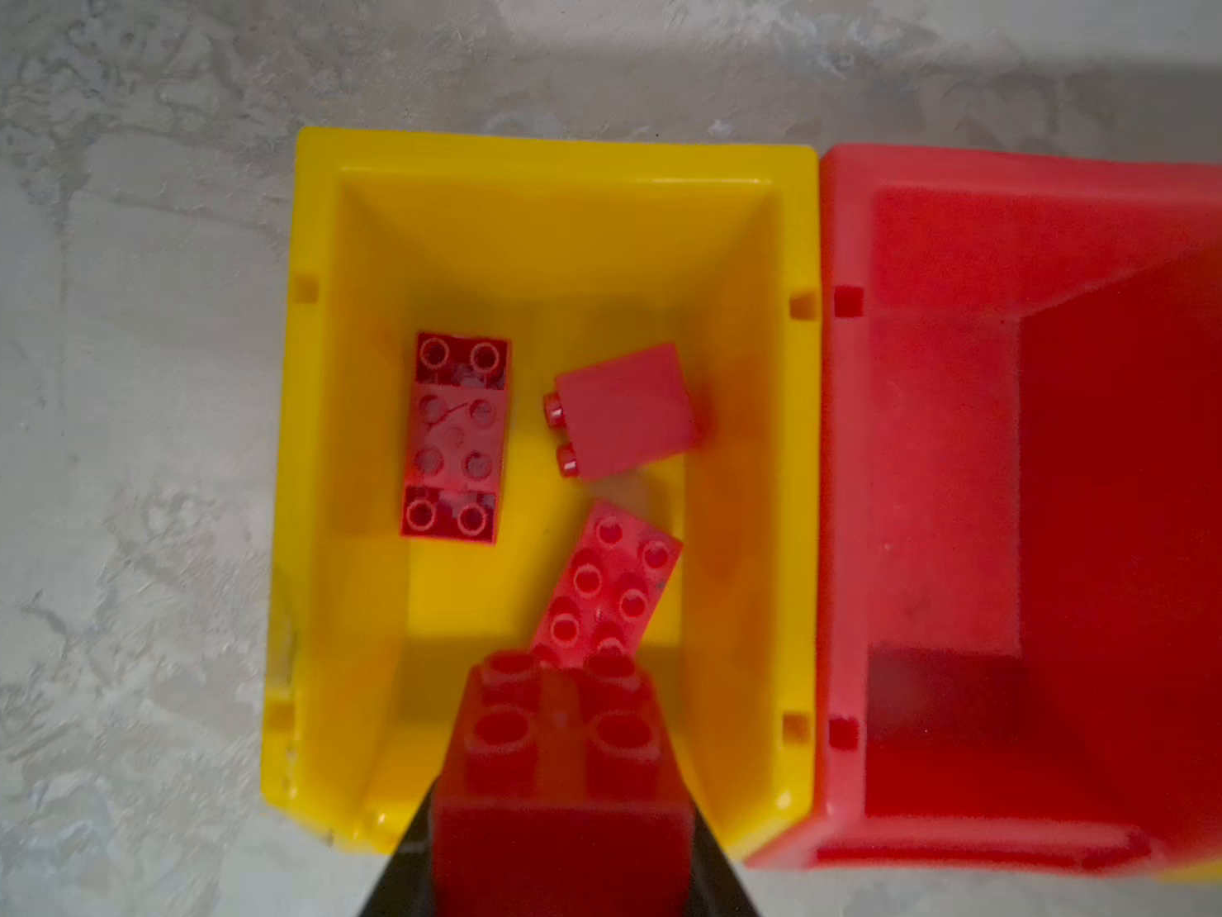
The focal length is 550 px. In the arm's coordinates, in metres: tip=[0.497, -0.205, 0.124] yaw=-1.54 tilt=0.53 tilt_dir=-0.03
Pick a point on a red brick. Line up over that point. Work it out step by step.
Red brick: at (562, 797)
Spot straight below the gripper: (556, 794)
Gap right in the picture ≈ -0.001 m
Gap up in the picture ≈ 0.013 m
Picture right, in the arm's axes = (cos(yaw), sin(yaw)) = (cos(-1.54), sin(-1.54)) = (0.031, -1.000)
Picture up, in the arm's axes = (-sin(yaw), cos(yaw)) = (1.000, 0.031)
Move = gap right × picture right + gap up × picture up = -0.001 × (0.031, -1.000) + 0.013 × (1.000, 0.031) = (0.013, 0.001) m
Goal = tip + move = (0.497, -0.205) + (0.013, 0.001) = (0.510, -0.204) m
Length of the move = √(0.013² + 0.001²) = 0.013 m
Lined up before moving (within 0.02 m)? 0.013 < 0.02, so yes
